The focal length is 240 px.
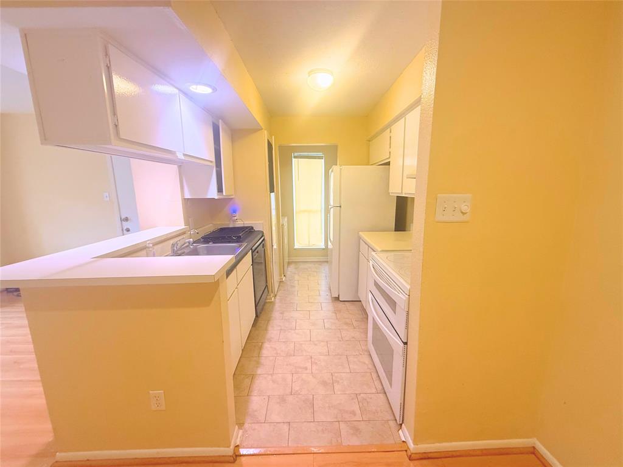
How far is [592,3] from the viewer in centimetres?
96

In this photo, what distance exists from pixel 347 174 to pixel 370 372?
2.03 m

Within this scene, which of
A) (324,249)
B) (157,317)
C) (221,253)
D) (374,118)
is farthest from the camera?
(324,249)

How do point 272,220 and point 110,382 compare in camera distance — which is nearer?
point 110,382

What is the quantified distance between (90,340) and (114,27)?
4.56ft

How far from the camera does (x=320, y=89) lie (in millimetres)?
2314

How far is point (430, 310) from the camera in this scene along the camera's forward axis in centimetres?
118

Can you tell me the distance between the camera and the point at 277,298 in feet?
10.5

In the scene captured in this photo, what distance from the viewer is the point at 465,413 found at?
1295 mm

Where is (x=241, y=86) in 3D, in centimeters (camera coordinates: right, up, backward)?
(-56, 117, -190)

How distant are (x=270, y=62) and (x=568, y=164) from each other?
206 cm

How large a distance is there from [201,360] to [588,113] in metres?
2.09

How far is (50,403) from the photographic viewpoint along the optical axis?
1188 mm

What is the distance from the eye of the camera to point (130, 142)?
1.18 m

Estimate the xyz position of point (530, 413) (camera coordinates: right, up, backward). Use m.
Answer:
(1.20, -0.99, -1.31)

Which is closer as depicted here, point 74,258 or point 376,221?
point 74,258

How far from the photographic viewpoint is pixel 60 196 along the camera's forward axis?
3.33 metres

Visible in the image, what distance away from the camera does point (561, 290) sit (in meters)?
1.18

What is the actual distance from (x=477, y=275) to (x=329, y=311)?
6.32 ft

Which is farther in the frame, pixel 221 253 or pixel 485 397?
pixel 221 253

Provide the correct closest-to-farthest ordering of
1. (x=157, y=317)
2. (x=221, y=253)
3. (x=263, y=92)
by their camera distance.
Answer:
(x=157, y=317) → (x=221, y=253) → (x=263, y=92)

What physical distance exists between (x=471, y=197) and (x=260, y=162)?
2.33 m

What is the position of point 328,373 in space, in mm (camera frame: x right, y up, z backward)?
(130, -1093, -1865)
